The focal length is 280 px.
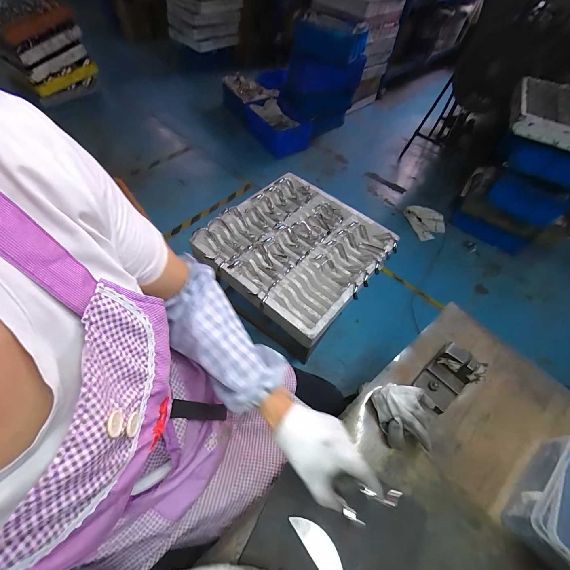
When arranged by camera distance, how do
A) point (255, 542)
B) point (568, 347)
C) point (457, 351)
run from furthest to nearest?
point (568, 347)
point (457, 351)
point (255, 542)

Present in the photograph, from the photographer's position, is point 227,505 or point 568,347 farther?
point 568,347

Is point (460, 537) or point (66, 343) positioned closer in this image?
point (66, 343)

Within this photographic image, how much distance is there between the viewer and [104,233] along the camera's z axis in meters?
0.24

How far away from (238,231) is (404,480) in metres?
0.88

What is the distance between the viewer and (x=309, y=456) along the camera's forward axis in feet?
1.06

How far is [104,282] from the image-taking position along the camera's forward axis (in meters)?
0.24

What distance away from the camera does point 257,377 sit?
1.187 ft

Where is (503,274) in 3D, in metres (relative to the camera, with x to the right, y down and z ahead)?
(1.409, -0.069, 1.796)

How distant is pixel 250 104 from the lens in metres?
2.42

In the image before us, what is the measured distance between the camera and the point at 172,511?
0.39 m

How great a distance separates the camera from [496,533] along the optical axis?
0.40m

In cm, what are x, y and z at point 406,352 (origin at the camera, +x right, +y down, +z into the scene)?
(23.9, 13.3, 54.8)

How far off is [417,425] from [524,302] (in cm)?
189.9

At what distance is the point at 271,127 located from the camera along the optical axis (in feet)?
8.16

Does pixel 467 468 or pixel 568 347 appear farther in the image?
pixel 568 347

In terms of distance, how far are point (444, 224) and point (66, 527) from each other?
240.1cm

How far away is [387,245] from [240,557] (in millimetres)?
944

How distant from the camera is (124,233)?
275 mm

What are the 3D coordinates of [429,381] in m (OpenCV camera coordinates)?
(0.258, 0.172, 0.496)

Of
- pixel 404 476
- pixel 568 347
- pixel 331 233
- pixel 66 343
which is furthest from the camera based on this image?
pixel 568 347

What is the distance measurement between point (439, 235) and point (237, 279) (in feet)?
5.68

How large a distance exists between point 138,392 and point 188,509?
26.7 centimetres
